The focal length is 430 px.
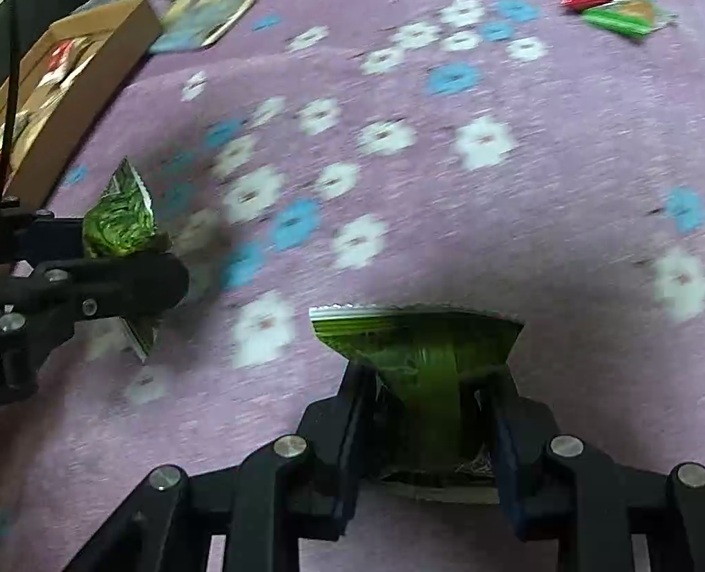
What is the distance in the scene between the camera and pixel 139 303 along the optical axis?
0.416ft

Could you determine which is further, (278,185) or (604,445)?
(278,185)

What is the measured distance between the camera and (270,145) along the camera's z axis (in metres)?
0.18

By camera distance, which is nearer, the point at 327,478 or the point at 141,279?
the point at 327,478

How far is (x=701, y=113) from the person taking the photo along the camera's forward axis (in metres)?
0.13

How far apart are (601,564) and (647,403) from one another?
7.9 centimetres

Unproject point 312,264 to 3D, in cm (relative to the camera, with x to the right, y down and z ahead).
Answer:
(-1.5, -0.8, 15.4)

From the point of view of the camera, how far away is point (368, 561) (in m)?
0.11

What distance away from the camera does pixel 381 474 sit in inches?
4.07

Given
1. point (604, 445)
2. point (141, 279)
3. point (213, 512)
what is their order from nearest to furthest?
point (213, 512)
point (604, 445)
point (141, 279)

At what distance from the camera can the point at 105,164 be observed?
8.98 inches

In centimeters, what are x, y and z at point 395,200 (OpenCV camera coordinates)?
(1.6, -3.1, 15.5)

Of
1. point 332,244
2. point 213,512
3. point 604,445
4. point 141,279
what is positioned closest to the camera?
point 213,512

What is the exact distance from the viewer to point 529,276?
13.0cm

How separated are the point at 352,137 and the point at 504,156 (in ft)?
0.21

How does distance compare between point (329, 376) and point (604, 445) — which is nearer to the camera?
point (604, 445)

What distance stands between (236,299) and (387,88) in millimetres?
114

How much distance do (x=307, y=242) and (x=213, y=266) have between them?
0.04 meters

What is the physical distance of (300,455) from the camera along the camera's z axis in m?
0.08

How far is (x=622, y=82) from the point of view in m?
0.15

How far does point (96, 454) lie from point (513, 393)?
0.541 feet

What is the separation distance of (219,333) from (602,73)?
7.87 inches

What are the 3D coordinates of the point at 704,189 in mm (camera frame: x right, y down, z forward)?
(134, -36, 120)
